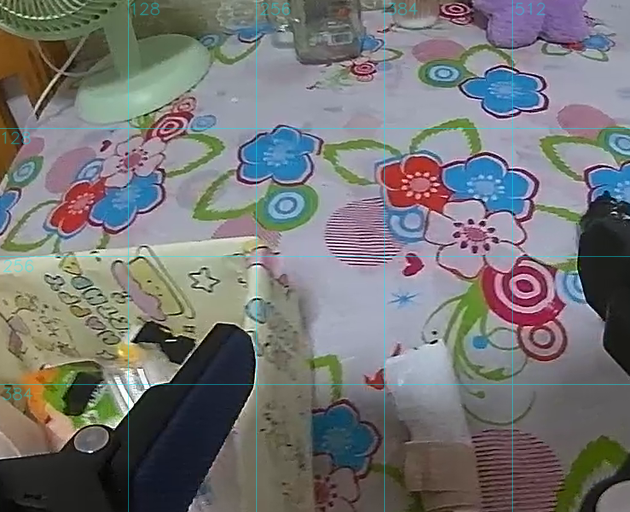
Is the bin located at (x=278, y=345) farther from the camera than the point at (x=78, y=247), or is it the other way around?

The point at (x=78, y=247).

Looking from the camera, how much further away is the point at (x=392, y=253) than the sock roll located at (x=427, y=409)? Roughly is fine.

Roughly 4 in.

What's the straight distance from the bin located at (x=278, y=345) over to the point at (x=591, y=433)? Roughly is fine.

Roughly 6 in.

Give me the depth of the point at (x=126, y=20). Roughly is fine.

Roughly 20 in.

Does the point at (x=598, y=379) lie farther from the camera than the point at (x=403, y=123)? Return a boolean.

False

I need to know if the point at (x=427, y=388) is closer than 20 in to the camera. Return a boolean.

True

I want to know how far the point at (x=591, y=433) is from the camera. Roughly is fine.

Roughly 9 in.

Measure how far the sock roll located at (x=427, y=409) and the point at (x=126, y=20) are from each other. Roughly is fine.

Roughly 19 in.

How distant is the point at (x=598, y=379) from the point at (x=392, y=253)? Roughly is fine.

Roughly 6 in.

